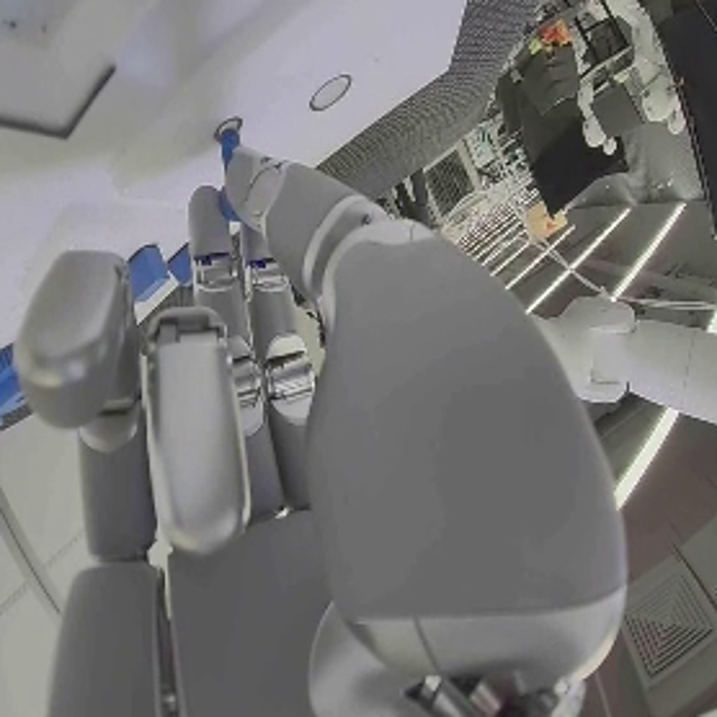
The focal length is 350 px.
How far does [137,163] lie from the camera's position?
0.094 m

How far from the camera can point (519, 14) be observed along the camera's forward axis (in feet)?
0.550

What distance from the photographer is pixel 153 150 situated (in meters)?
0.094

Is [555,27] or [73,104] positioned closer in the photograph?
[73,104]

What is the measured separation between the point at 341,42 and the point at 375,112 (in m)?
0.089

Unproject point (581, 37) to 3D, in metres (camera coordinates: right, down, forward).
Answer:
(1.224, -1.321, 1.295)

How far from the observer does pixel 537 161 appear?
208.2 cm

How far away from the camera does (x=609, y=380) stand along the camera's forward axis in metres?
0.386

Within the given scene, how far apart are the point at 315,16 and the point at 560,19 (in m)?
1.660

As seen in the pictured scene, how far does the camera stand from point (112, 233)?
0.120 m

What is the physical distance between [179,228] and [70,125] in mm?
120

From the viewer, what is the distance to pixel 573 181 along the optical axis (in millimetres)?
2096

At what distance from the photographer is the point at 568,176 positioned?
82.30 inches

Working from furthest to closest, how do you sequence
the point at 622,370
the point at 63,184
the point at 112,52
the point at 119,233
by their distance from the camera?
1. the point at 622,370
2. the point at 119,233
3. the point at 63,184
4. the point at 112,52

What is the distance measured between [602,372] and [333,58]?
1.442ft

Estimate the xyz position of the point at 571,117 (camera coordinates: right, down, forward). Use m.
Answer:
(1.472, -1.260, 1.860)

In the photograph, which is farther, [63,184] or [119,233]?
[119,233]

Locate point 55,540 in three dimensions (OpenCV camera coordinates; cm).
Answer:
(-83.7, 44.4, 71.6)

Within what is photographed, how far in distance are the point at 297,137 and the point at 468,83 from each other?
0.191 metres

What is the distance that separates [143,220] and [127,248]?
21 mm

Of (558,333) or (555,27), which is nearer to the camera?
(558,333)

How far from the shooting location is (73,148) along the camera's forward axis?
0.067 m

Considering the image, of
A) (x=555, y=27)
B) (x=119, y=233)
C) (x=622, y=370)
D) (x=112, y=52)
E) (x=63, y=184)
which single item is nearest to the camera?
(x=112, y=52)
